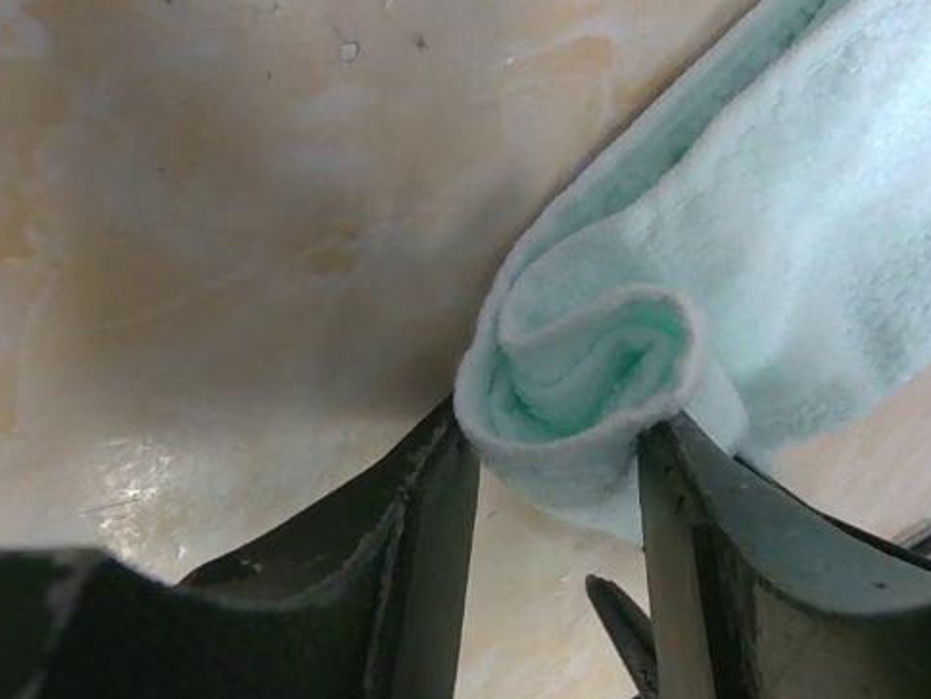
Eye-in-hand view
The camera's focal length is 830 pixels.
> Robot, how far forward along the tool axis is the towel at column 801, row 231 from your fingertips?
35 millimeters.
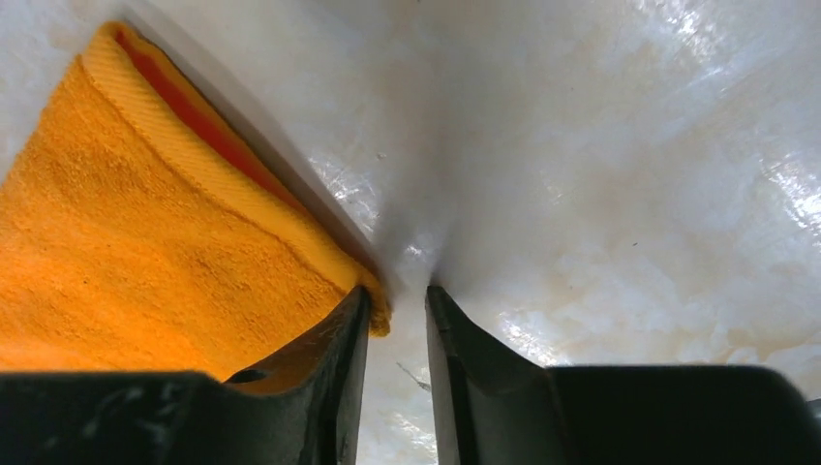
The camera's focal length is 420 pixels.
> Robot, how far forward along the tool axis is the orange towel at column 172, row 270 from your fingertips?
11 millimeters.
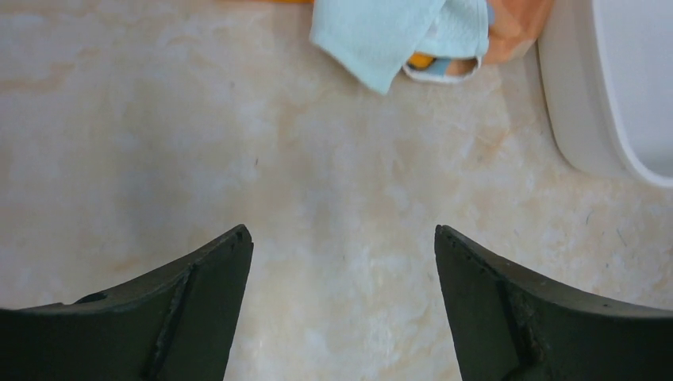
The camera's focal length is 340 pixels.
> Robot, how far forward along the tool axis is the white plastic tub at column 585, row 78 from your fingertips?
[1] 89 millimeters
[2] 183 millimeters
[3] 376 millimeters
2
